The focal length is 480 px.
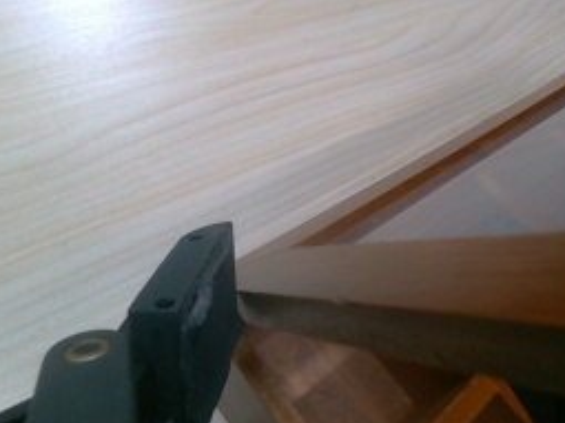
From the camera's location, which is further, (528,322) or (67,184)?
(67,184)

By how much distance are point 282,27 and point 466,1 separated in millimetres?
178

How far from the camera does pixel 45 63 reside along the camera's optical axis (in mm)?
243

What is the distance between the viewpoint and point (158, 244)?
204 mm

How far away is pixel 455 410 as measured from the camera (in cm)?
13.7

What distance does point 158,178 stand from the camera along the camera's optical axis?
0.22 m

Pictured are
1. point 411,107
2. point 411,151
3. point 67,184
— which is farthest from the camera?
point 411,107

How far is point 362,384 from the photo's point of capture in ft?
0.61

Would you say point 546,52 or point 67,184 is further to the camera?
point 546,52

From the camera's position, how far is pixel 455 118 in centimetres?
29.8

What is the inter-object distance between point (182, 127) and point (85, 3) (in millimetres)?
99

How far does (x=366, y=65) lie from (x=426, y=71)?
1.74 inches

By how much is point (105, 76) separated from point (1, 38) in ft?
0.17

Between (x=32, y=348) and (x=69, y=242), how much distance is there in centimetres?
4.3

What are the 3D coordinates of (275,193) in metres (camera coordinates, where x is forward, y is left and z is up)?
(0.232, 0.003, 0.008)

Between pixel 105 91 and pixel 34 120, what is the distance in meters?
0.04

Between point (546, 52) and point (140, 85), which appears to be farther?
point (546, 52)

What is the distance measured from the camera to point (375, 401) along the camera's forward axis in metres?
0.18

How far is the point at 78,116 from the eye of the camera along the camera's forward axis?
23.1 cm

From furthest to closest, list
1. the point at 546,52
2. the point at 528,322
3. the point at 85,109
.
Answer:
the point at 546,52
the point at 85,109
the point at 528,322

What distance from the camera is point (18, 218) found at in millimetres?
196

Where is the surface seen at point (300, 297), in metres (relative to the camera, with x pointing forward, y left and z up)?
(0.090, -0.003, -0.016)

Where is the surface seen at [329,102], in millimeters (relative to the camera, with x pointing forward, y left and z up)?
(277, -27, 62)
